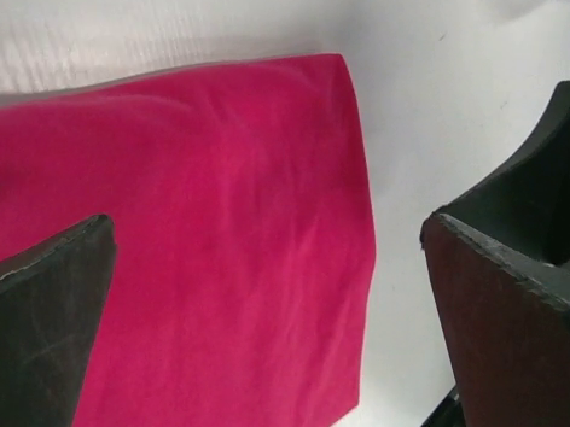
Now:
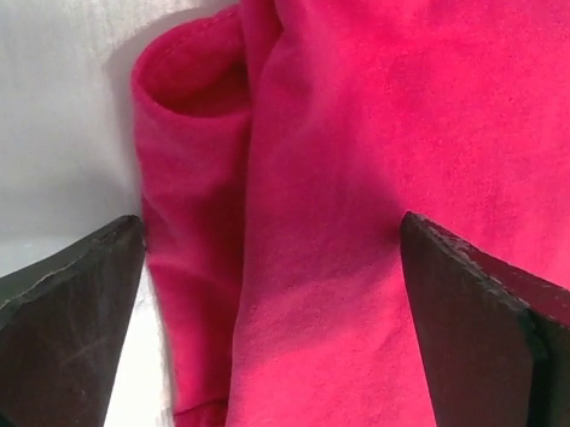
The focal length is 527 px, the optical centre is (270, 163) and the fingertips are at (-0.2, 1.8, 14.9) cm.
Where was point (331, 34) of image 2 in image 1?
out of view
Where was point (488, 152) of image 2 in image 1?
[172, 238]
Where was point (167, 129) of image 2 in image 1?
out of view
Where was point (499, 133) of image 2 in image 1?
[181, 222]
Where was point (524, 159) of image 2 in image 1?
[207, 238]
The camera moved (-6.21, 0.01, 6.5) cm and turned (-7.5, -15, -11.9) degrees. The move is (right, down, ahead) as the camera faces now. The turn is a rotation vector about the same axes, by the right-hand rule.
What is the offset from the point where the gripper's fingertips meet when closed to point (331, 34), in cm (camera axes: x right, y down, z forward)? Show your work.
Match in image 1: out of view, so can't triangulate
Estimated depth ≈ 13.0 cm
Right of the camera = (x − centre x) × depth ÷ focal length = (331 − 270) × 13.0 ÷ 527 = 1.5 cm
Down from the camera = (y − centre y) × depth ÷ focal length = (34 − 163) × 13.0 ÷ 527 = -3.2 cm
From the fingertips = (right, down, depth) − fingertips = (1.5, -3.2, 13.0) − (-0.2, 1.8, 14.9) = (1.7, -5.0, -1.9) cm
Between the fingers? no
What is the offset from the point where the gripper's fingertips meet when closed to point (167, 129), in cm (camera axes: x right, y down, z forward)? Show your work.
Match in image 1: out of view, so can't triangulate
Estimated depth ≈ 13.0 cm
Right of the camera = (x − centre x) × depth ÷ focal length = (167 − 270) × 13.0 ÷ 527 = -2.5 cm
Down from the camera = (y − centre y) × depth ÷ focal length = (129 − 163) × 13.0 ÷ 527 = -0.8 cm
From the fingertips = (right, down, depth) − fingertips = (-2.5, -0.8, 13.0) − (-0.2, 1.8, 14.9) = (-2.3, -2.6, -1.9) cm
Between the fingers? no
